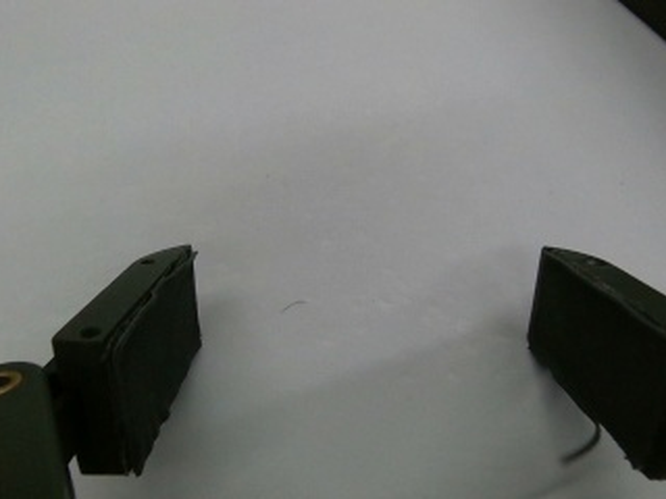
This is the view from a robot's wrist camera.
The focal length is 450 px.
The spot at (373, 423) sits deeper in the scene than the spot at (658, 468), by thirty-one millimetres.
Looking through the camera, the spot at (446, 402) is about ninety-seven millimetres away.
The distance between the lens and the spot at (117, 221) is one hundred seventeen millimetres.
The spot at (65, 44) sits one hundred forty-nine millimetres from the camera.
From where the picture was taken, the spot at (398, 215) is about one hundred nineteen millimetres away.
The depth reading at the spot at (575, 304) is seventy-eight millimetres.
